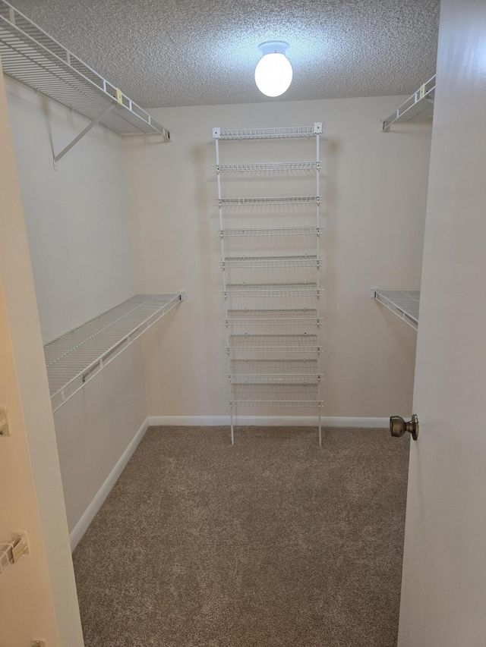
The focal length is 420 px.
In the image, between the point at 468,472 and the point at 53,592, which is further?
the point at 53,592

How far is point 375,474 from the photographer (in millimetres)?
2602

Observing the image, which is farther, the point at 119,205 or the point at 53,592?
the point at 119,205

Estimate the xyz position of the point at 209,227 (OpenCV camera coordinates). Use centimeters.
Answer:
(-23, -68, 296)

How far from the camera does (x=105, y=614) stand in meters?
1.71

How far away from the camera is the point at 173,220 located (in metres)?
2.97

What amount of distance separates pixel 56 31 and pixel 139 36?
0.98 ft

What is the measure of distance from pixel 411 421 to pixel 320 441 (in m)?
1.96

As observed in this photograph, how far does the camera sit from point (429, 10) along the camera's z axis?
4.85 feet

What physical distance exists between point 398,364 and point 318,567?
163cm

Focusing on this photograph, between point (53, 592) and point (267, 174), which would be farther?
point (267, 174)

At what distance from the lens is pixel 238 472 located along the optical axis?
2.68 meters

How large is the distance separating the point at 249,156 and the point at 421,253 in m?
1.35

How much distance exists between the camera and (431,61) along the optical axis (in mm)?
2014

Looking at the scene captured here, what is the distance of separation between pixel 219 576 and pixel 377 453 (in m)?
1.41

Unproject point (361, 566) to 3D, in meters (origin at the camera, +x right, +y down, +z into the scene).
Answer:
(0.54, 1.11, 1.91)

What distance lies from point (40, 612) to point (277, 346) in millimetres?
2349

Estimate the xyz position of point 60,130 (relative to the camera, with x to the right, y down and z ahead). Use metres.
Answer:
(-0.90, -0.95, 2.05)

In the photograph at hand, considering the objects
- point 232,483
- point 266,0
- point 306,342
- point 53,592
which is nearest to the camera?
point 53,592

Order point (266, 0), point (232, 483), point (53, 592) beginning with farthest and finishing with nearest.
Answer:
point (232, 483)
point (266, 0)
point (53, 592)

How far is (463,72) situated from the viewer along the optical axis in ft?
2.47

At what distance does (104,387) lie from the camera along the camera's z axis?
2516 mm

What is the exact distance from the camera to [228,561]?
6.46 ft
